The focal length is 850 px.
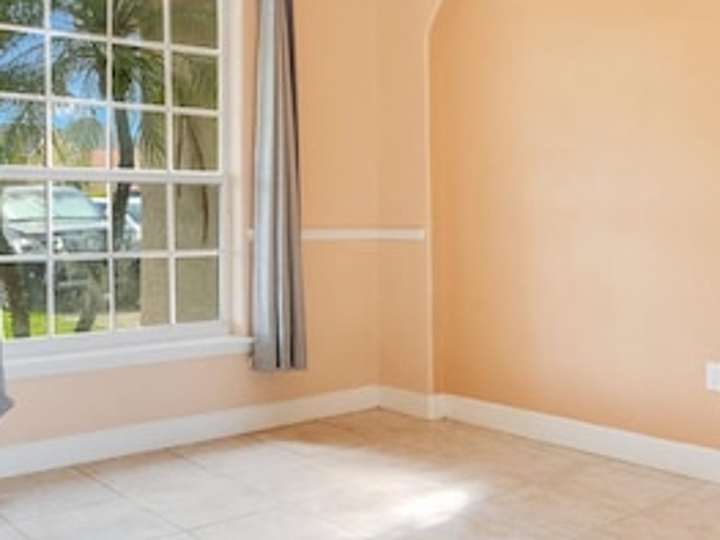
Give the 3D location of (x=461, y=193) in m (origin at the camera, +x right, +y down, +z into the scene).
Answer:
(0.54, -0.42, 4.54)

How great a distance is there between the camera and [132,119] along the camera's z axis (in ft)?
12.9

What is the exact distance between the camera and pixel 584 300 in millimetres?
4025

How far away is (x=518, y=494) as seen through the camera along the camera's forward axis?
11.1 feet

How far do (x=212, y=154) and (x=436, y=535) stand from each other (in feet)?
7.36

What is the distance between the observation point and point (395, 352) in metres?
4.80

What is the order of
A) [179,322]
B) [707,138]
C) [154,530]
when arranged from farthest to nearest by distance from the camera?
1. [179,322]
2. [707,138]
3. [154,530]

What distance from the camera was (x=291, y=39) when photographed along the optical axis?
4.26 meters

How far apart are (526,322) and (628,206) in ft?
2.58

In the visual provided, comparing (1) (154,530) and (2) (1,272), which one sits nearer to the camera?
(1) (154,530)

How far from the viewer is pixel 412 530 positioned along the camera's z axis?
9.83 feet

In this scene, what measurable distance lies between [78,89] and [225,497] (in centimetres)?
191

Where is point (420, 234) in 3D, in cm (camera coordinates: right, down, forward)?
(32, -20, 459)

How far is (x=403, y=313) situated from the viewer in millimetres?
4723

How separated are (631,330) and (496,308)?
0.75m

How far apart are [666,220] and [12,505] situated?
2.92m

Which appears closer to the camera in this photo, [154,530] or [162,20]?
[154,530]

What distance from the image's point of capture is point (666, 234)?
3708 mm

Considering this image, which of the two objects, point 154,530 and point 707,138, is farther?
point 707,138

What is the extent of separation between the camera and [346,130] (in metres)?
4.69

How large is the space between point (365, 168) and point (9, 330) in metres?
2.11

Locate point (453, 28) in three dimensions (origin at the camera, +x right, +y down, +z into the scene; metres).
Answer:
(0.49, -1.29, 4.51)

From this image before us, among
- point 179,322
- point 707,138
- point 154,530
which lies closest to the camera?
point 154,530
